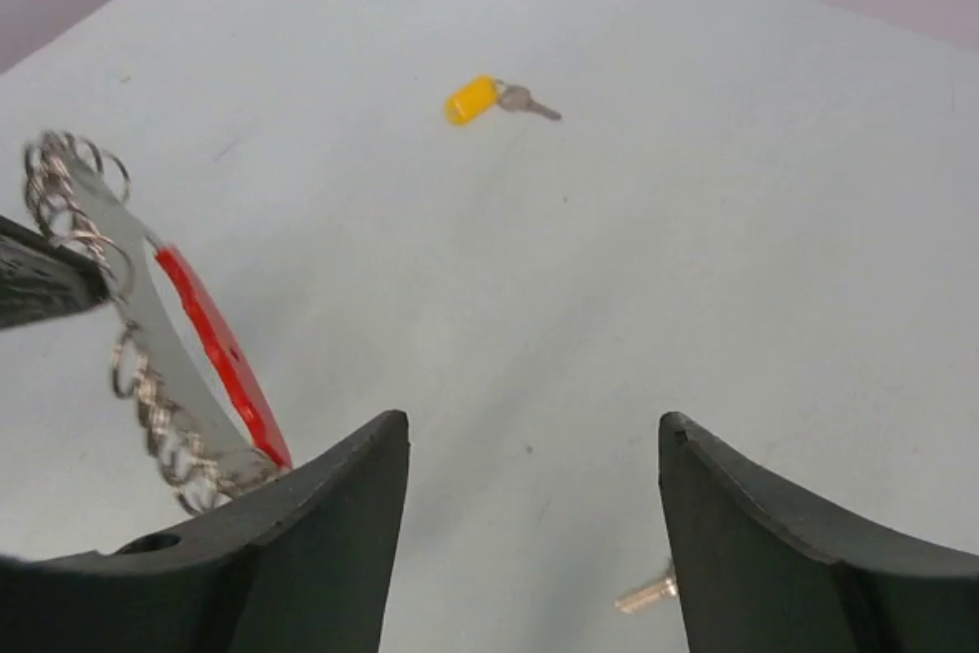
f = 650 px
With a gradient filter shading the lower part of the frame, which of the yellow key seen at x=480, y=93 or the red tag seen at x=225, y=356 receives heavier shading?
the red tag

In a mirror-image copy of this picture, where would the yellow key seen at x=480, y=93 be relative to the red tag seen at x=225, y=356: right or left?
left

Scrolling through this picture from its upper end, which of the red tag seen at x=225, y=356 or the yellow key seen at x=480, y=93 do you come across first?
the yellow key

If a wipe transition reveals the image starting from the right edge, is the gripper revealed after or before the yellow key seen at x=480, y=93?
before

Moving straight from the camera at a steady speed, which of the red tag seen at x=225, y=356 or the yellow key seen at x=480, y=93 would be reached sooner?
the red tag

